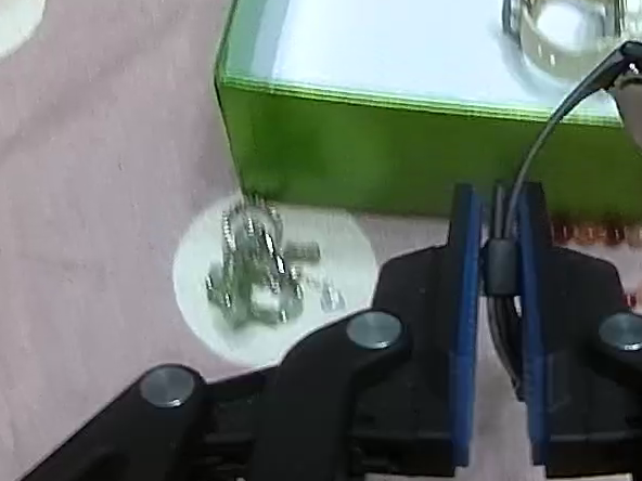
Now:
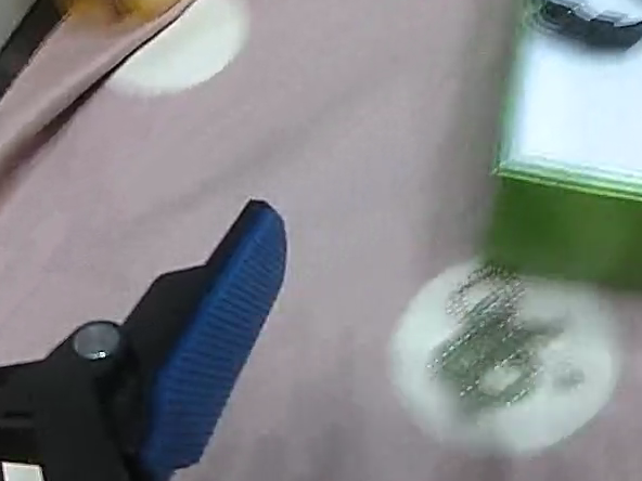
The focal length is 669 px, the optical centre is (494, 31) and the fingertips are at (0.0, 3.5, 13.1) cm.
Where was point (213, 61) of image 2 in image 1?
[21, 30]
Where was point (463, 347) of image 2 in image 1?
[232, 271]
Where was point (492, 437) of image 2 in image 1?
[265, 353]
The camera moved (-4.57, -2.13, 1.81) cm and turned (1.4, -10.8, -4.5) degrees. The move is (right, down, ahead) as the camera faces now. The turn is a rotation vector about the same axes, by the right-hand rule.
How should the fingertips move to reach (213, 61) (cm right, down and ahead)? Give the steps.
Same point in image 1: (21, 30)
Lens distortion: too large to triangulate
Estimated depth ~ 26.4 cm
Right of the camera ~ -11.8 cm
Down from the camera ~ 1.2 cm
From the fingertips = (right, down, depth) - fingertips = (-11.8, 1.2, 26.4) - (0.0, 3.5, 13.1) = (-11.8, -2.3, 13.3) cm
Is that point where the fingertips would close? no
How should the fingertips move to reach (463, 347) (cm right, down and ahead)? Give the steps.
Same point in image 1: (232, 271)
Lens distortion: too large to triangulate
Estimated depth ~ 19.7 cm
Right of the camera ~ -1.0 cm
Down from the camera ~ 10.1 cm
From the fingertips = (right, down, depth) - fingertips = (-1.0, 10.1, 19.7) - (0.0, 3.5, 13.1) = (-1.0, 6.6, 6.6) cm
Is that point where the fingertips would close? no
